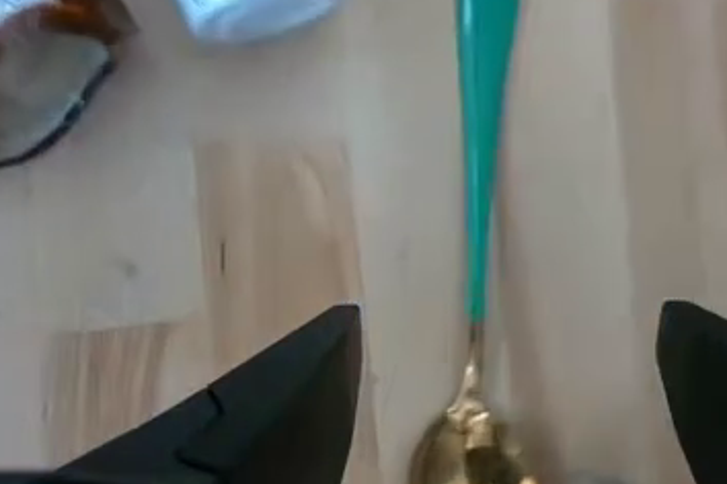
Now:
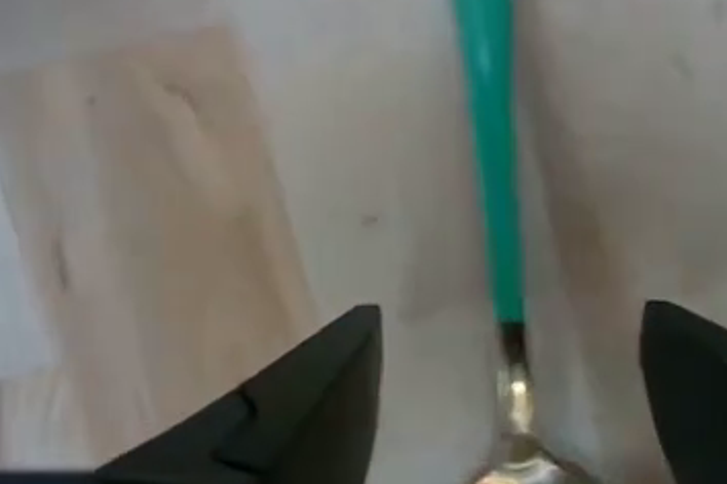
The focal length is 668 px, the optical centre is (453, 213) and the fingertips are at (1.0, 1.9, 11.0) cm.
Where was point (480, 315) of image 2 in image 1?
[456, 318]
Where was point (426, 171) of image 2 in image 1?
[437, 232]
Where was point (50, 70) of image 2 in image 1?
[243, 143]
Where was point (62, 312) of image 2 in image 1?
[217, 285]
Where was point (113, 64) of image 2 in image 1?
[279, 146]
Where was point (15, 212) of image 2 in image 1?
[203, 221]
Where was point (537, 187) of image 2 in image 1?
[496, 248]
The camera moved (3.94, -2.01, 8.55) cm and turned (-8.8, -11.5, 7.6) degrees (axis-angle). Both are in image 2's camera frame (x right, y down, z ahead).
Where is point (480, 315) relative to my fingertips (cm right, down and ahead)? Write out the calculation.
Same point in image 1: (456, 318)
Lens distortion: small
Without the rotation = (456, 318) rotated by (8.8, 11.5, -7.6) degrees = (598, 205)
Disparity in x = 598 - 480 = 118 px
Pixels from centre = 598 - 453 = 145 px
Depth = (focal length · move right - pixels from centre · move ahead) / disparity = (668 · 3.94 - 145 · 8.55) / 118 = (2631.92 - 1239.75) / 118 = 1392.17 / 118 = 11.8 cm
Right of the camera = (x - centre x) · depth / focal length = (480 - 453) · 11.8 / 668 = 0.5 cm
Down from the camera = (y - centre y) · depth / focal length = (315 - 213) · 11.8 / 668 = 1.8 cm
Offset = (right, down, depth) - fingertips = (0.5, 1.8, 11.8) - (1.0, 1.9, 11.0) = (-0.5, -0.1, 0.8) cm
Would the fingertips close on that exact spot? maybe
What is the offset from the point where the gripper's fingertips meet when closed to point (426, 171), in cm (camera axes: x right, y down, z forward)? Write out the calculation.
Same point in image 1: (437, 232)
Lens distortion: small
Without the rotation = (437, 232) rotated by (8.8, 11.5, -7.6) degrees = (568, 121)
Disparity in x = 568 - 426 = 142 px
Pixels from centre = 568 - 453 = 115 px
Depth = (focal length · move right - pixels from centre · move ahead) / disparity = (668 · 3.94 - 115 · 8.55) / 142 = (2631.92 - 983.25) / 142 = 1648.67 / 142 = 11.6 cm
Right of the camera = (x - centre x) · depth / focal length = (426 - 453) · 11.6 / 668 = -0.5 cm
Down from the camera = (y - centre y) · depth / focal length = (171 - 213) · 11.6 / 668 = -0.7 cm
Offset = (right, down, depth) - fingertips = (-0.5, -0.7, 11.6) - (1.0, 1.9, 11.0) = (-1.5, -2.6, 0.6) cm
Would the fingertips close on that exact spot? no
